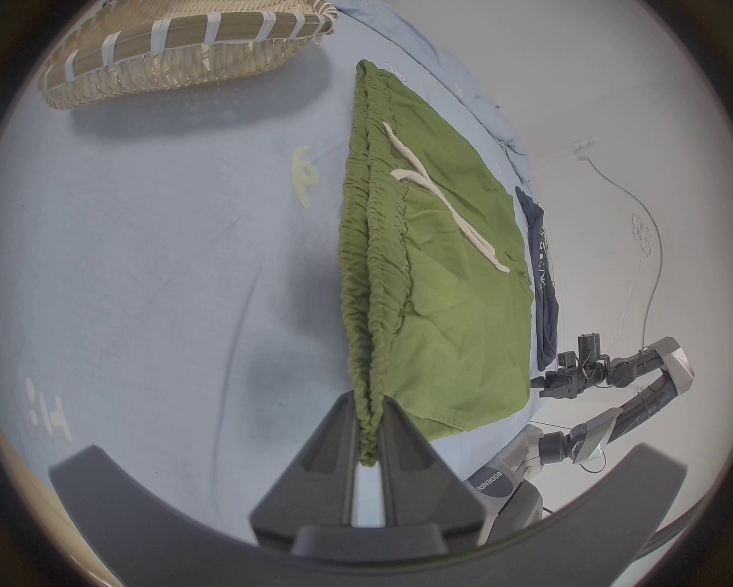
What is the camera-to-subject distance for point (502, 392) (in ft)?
0.664

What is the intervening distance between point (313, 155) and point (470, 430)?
0.294m

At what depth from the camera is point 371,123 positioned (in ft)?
0.437

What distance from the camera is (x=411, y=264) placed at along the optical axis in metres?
0.107

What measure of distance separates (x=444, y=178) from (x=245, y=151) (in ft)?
0.617

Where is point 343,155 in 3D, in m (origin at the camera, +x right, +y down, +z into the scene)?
(-0.019, -0.112, 0.141)

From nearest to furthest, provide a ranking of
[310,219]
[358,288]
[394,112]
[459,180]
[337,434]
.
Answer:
[337,434] < [358,288] < [310,219] < [394,112] < [459,180]

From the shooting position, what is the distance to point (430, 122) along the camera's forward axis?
0.166 m

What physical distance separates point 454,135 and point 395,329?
0.799ft

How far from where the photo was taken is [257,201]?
0.102 meters

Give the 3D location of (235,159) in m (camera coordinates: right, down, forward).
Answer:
(-0.082, -0.084, 0.095)

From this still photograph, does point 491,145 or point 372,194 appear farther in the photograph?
point 491,145

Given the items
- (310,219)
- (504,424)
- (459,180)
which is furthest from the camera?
(504,424)

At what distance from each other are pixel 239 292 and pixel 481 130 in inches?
31.25

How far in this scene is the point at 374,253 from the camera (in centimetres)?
9.8

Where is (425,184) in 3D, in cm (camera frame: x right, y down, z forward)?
(4.6, -8.8, 14.3)

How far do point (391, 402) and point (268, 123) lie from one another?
193 millimetres

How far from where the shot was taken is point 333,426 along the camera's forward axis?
6.6 centimetres

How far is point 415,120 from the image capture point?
0.160 m

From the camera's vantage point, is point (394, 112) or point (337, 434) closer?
point (337, 434)

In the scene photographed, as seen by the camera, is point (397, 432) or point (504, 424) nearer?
point (397, 432)

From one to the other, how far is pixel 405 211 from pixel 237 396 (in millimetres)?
149

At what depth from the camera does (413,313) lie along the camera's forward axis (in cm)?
10.6
